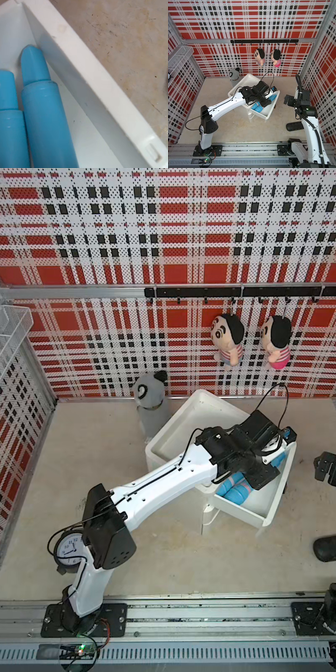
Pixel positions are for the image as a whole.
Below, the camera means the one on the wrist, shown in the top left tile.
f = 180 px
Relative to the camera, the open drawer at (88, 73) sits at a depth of 0.106 m.
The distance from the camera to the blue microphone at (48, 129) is 0.125 m.
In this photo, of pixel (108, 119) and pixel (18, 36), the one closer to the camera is pixel (108, 119).
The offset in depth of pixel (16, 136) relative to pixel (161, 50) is -0.230 m.
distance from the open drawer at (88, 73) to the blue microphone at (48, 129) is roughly 0.050 m
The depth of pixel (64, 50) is 0.109 m.
